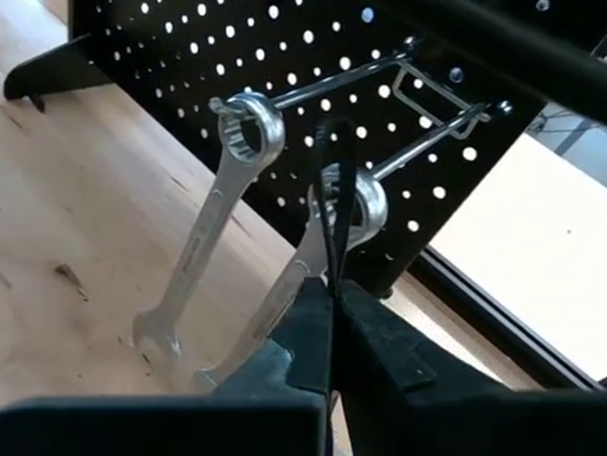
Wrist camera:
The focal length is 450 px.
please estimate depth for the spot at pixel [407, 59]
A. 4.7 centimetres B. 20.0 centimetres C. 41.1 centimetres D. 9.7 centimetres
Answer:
B. 20.0 centimetres
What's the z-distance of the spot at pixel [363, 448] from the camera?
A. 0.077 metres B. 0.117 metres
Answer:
A. 0.077 metres
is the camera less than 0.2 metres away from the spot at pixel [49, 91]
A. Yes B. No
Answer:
B. No
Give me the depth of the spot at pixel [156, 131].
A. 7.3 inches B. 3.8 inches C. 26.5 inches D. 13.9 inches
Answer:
D. 13.9 inches
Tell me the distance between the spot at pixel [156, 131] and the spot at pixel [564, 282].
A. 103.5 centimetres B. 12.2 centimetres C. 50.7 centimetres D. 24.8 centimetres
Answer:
C. 50.7 centimetres
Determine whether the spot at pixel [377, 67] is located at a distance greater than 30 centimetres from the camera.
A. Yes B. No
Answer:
B. No
